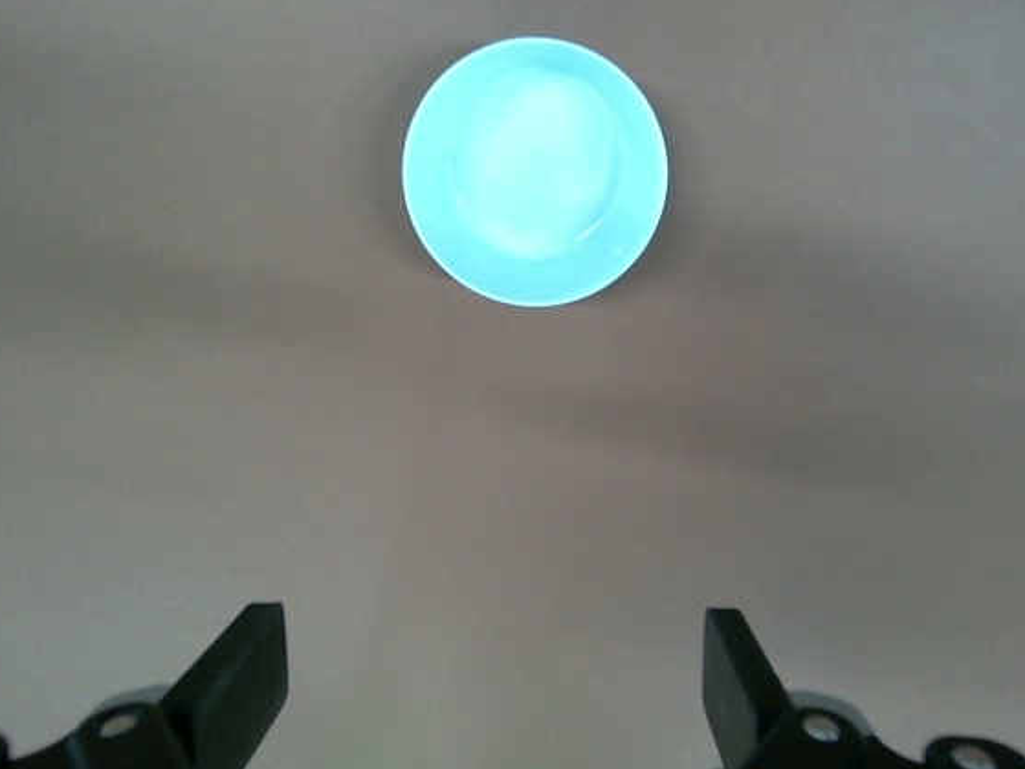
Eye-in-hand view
> Do you know how wide the blue bowl is?
A: 7 cm
B: 2 cm
C: 12 cm
D: 4 cm
C
> What's the camera depth reading for the blue bowl?
A: 53 cm
B: 36 cm
C: 24 cm
D: 79 cm
B
